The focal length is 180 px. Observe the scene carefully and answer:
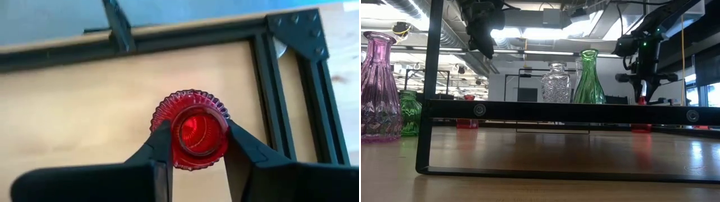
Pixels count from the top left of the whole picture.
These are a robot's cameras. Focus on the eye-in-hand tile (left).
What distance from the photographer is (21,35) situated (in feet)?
0.775

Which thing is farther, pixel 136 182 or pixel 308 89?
pixel 308 89

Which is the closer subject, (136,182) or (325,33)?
(136,182)

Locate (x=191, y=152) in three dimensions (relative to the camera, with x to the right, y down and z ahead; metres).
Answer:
(0.007, 0.026, 0.091)

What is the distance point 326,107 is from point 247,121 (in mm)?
84

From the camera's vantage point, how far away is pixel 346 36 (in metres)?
0.210

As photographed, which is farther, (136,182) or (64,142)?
(64,142)

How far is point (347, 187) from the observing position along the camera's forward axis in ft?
0.114

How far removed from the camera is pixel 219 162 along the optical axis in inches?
8.15

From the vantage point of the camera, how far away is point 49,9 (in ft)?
0.790

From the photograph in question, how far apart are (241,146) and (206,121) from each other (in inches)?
0.91

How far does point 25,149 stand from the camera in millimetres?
214

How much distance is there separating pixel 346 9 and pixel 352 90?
3.76 inches

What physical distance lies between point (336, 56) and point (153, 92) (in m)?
0.217

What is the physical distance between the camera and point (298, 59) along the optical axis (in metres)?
0.209

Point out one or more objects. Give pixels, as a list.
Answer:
- small ribbed red glass vase (193, 133)

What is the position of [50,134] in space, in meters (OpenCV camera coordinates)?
(-0.154, 0.041, 0.216)

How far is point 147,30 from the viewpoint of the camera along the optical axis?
0.205 meters
